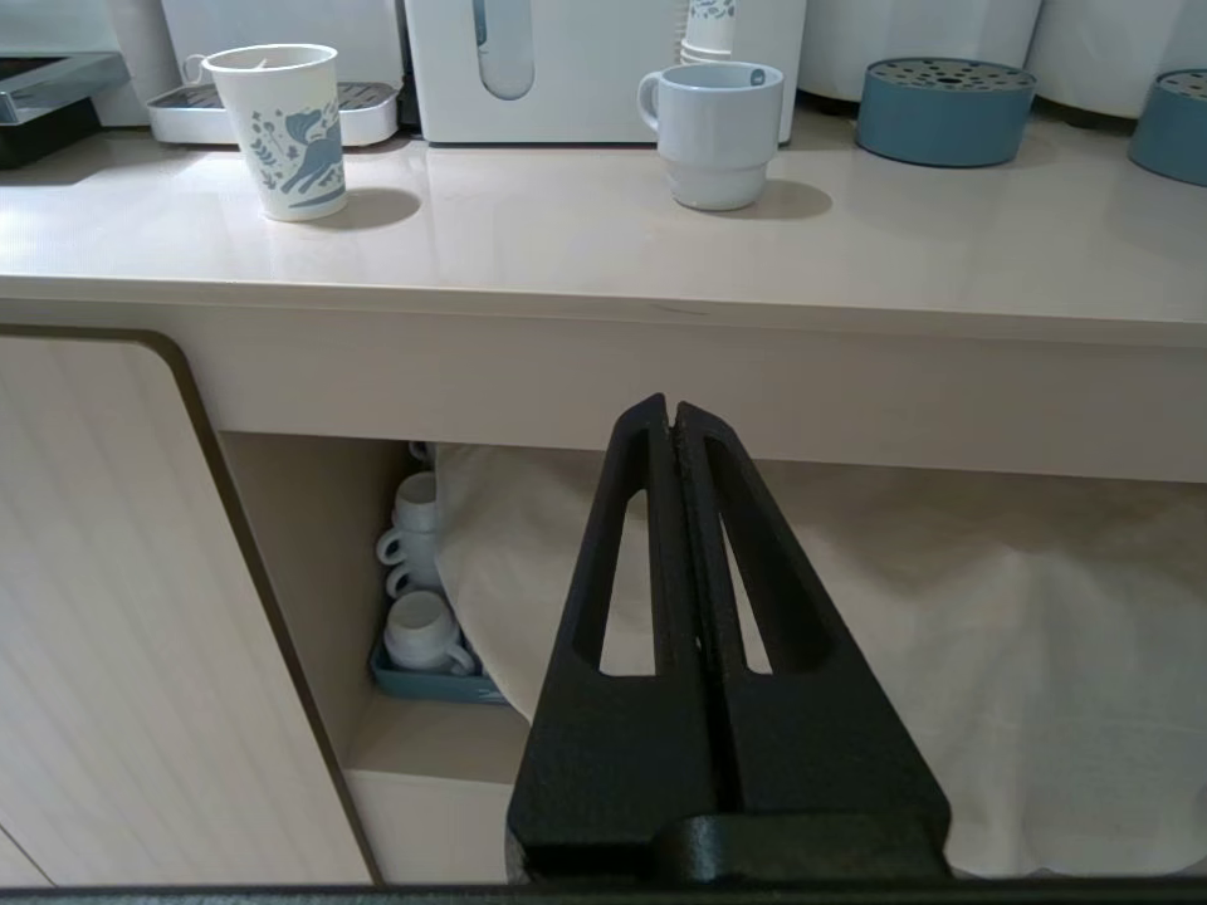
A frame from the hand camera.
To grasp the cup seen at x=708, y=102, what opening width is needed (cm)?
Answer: about 7.3 centimetres
